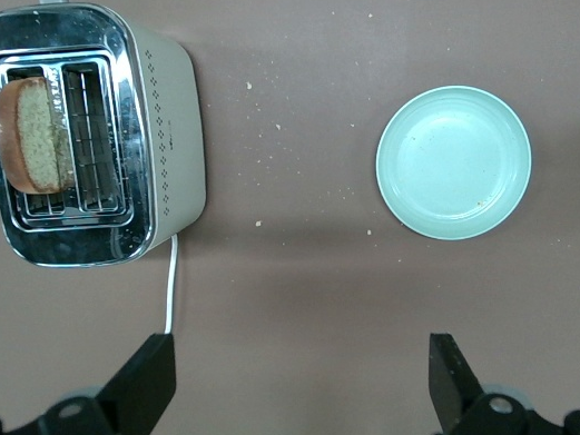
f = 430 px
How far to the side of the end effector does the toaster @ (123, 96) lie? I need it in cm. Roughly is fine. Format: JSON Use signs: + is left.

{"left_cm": 18}

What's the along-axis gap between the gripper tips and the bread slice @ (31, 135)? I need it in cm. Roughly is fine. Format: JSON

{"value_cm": 21}

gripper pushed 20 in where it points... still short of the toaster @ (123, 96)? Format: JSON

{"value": false}

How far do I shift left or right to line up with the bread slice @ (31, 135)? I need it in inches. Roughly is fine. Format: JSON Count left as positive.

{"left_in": 10}

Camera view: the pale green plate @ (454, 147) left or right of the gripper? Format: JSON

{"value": "right"}

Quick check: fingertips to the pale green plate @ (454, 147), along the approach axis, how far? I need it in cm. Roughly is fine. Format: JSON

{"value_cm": 41}

